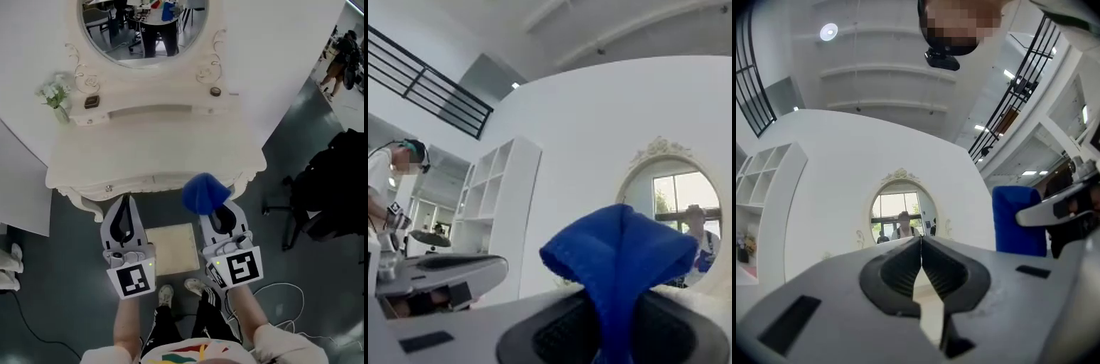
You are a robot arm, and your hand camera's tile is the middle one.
[INFO] the point at (x=597, y=199) depth value: 3.0ft
[INFO] viewer distance to the point at (x=487, y=88): 14.0ft
[INFO] lens-to-point at (x=505, y=189) distance: 4.3ft
